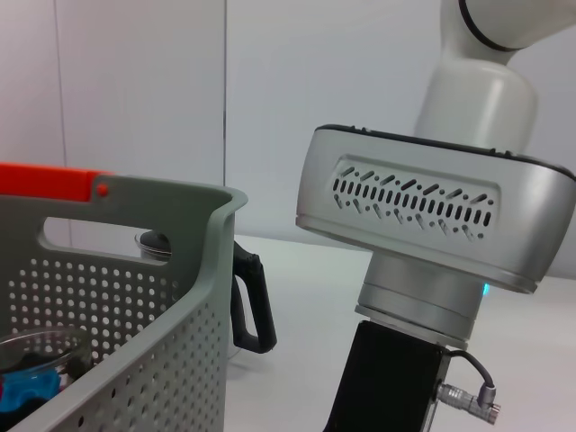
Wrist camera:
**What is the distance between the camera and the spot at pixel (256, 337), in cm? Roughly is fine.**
The spot at pixel (256, 337) has a depth from the camera of 51 cm.

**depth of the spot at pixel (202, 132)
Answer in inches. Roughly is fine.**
The camera is separated from the spot at pixel (202, 132) by 35 in.

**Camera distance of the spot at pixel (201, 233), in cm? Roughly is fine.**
From the lens, the spot at pixel (201, 233) is about 38 cm away.

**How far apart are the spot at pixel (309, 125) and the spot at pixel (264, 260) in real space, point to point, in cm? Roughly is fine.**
Measured point to point, the spot at pixel (309, 125) and the spot at pixel (264, 260) are 22 cm apart.

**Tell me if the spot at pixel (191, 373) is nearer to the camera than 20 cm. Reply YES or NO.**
NO

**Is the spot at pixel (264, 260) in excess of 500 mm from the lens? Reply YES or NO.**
YES

